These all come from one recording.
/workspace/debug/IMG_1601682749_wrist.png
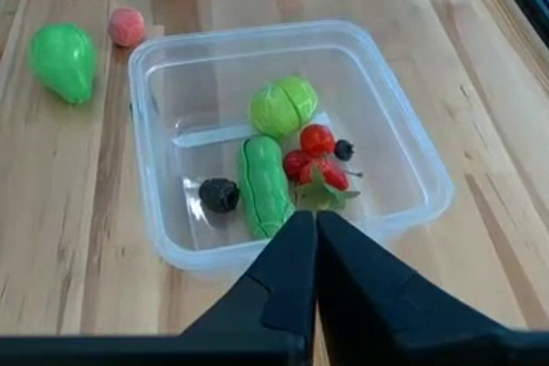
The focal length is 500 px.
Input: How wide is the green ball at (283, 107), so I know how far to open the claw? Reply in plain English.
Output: 2.1 inches wide.
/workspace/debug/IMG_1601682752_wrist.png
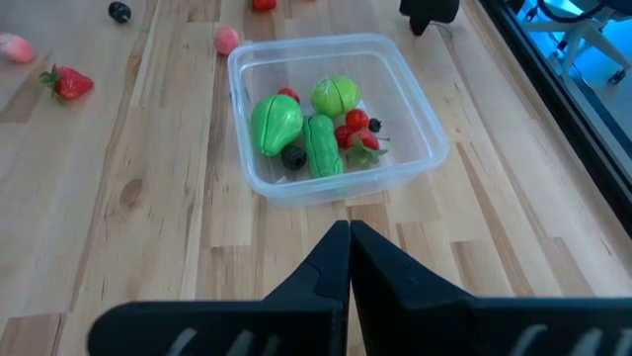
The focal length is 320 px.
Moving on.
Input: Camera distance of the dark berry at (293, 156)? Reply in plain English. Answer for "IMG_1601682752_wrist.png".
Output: 12.4 inches, roughly.
